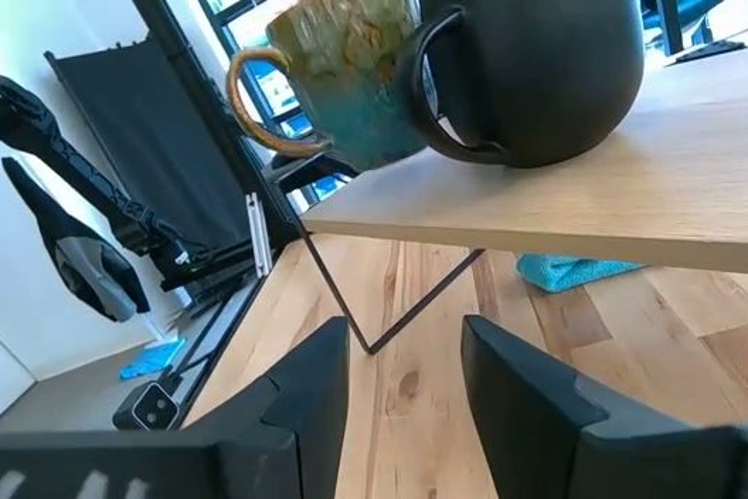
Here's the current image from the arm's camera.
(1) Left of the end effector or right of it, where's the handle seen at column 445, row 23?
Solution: Looks like right.
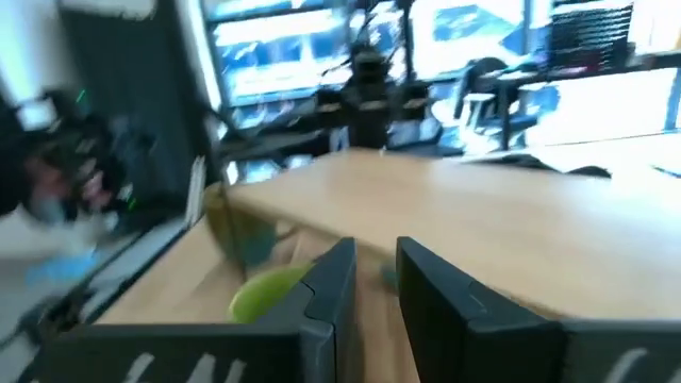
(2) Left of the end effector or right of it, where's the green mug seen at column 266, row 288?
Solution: Looks like left.
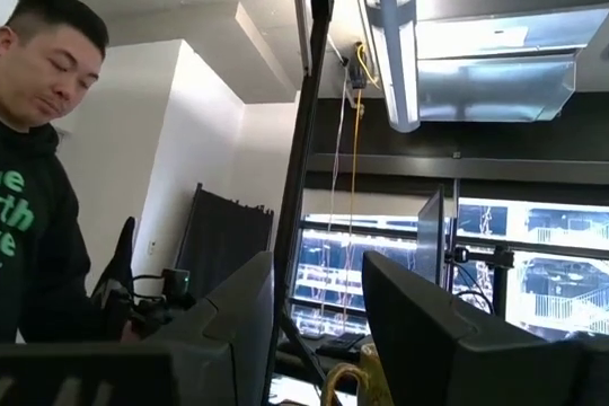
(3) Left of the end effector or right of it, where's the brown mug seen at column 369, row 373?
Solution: Looks like right.
